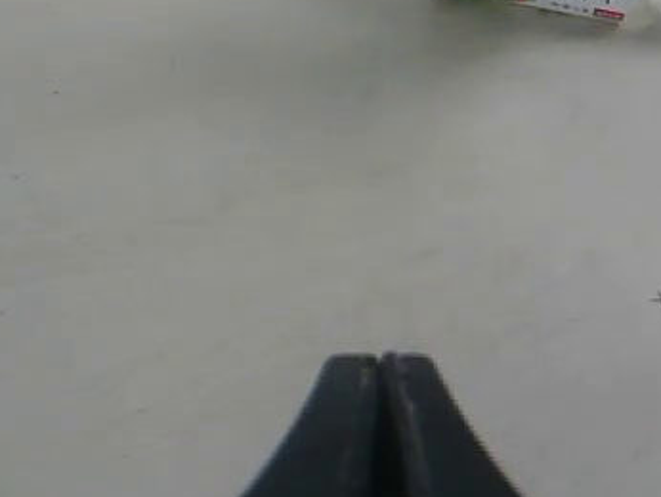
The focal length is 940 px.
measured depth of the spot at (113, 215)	0.403m
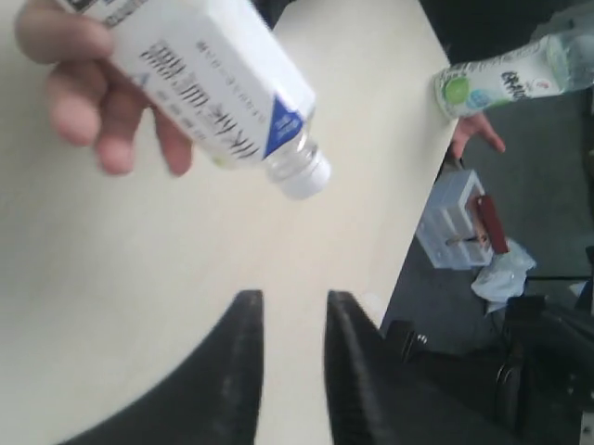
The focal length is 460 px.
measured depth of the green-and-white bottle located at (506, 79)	0.480m
